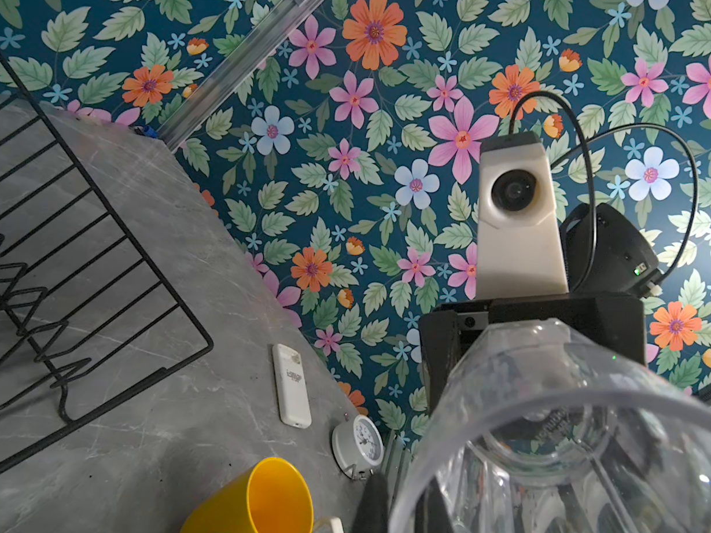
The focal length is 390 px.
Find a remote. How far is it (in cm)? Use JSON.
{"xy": [294, 408], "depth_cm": 58.2}
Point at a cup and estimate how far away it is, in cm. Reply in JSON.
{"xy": [263, 495], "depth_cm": 38.1}
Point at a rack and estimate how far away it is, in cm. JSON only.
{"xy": [8, 326], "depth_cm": 33.9}
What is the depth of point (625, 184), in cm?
70.1
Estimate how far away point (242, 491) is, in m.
0.331
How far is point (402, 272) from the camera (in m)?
0.784
